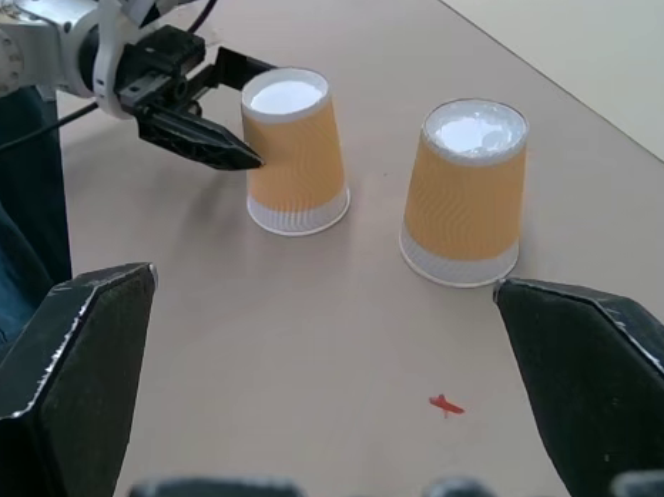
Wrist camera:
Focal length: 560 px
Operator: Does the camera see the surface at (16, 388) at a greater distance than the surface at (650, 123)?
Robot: No
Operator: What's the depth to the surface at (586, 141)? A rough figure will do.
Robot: 42 cm
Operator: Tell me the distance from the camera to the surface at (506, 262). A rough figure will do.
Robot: 33 cm
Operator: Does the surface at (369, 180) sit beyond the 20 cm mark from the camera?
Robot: Yes
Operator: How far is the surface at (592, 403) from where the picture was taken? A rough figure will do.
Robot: 8 cm
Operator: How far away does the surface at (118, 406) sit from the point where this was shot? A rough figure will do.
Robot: 8 cm
